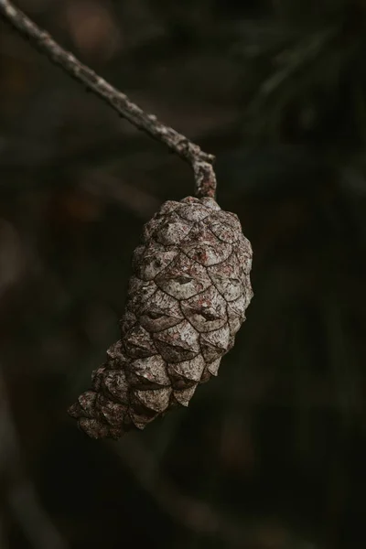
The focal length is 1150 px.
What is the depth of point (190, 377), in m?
0.281
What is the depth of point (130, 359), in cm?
28.5
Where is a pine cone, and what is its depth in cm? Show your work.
Pixel: (171, 317)
Edges: (113, 436), (224, 211)
Apparent size = sqrt((224 - 113)^2 + (436 - 211)^2) = 251 px
True size ≈ 6.2 cm
Depth = focal length * true size / apparent size = 1150 * 6.2 / 251 = 28.4 cm
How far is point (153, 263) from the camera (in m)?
0.285
